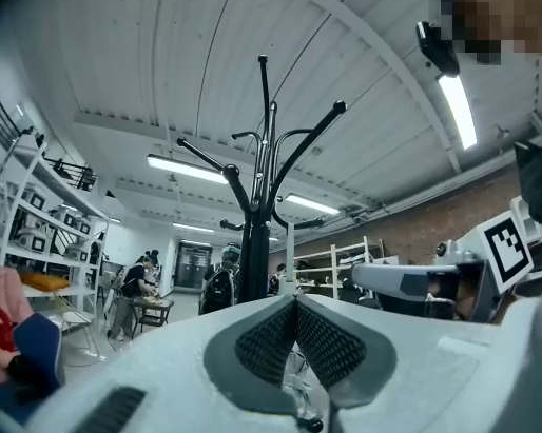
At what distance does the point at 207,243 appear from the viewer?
567.0cm

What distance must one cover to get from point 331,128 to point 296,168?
0.92 metres

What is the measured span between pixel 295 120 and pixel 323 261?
13.231ft

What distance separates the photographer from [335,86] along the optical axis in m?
1.22

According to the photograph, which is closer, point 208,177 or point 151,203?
point 208,177

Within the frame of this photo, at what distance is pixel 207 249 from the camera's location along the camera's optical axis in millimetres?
5803

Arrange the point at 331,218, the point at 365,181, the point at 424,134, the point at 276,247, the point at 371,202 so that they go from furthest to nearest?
the point at 276,247 → the point at 331,218 → the point at 371,202 → the point at 365,181 → the point at 424,134

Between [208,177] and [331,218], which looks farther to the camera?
[331,218]

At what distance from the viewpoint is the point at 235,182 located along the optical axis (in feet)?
0.69

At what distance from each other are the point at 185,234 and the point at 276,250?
320.6cm

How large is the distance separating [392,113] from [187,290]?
734.0 cm

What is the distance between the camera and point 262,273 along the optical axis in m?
0.27

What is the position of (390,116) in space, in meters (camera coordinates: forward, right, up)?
(1.346, 1.341, 1.182)

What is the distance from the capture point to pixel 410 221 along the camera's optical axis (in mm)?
2552

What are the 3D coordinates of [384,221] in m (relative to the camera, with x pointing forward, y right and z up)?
(3.140, 2.618, -0.124)

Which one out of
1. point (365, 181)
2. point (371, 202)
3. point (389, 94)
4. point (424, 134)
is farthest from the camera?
point (371, 202)

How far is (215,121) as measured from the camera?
5.854ft

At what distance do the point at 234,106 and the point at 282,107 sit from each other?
0.53m

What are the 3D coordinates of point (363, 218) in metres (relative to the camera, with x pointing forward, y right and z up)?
(3.405, 2.189, -0.050)

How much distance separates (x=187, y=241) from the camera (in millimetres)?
5600

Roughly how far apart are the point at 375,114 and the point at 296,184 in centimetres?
160.5

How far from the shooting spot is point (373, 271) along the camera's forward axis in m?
0.14

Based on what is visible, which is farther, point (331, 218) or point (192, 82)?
point (331, 218)
